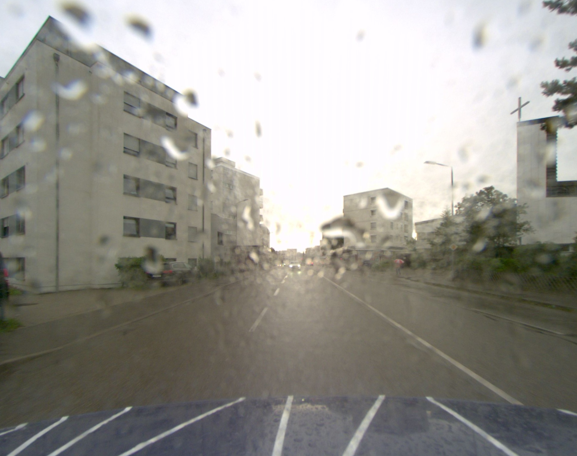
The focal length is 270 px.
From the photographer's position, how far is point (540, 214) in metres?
31.1

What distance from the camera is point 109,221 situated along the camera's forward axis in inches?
701

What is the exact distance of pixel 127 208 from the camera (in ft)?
61.9

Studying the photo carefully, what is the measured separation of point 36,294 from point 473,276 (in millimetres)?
26306

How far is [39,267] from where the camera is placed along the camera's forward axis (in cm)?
1541

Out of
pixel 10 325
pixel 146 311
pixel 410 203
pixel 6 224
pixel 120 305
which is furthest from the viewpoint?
pixel 410 203

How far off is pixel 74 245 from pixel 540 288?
83.5ft

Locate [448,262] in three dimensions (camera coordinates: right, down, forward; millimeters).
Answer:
(21495, 4698, 35826)

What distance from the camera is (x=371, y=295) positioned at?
11.8m

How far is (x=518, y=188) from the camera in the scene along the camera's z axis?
32727 millimetres

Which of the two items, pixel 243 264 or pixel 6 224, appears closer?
pixel 6 224

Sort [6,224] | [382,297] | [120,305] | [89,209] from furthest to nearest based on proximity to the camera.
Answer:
[6,224]
[89,209]
[382,297]
[120,305]

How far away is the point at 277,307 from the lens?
921 cm

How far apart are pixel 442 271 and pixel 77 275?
3377cm

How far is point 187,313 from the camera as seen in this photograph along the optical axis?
8.55 meters

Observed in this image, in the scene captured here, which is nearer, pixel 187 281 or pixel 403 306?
pixel 403 306

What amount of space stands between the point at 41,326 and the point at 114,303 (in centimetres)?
358

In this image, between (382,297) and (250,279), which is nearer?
(382,297)

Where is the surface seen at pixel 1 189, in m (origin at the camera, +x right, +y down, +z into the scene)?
(-20.77, -2.66, 20.31)

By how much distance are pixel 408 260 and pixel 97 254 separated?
39.9 m

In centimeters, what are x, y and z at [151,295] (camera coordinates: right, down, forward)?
(-646, 322, 1254)

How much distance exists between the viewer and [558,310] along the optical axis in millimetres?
8797

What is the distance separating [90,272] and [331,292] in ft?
51.1
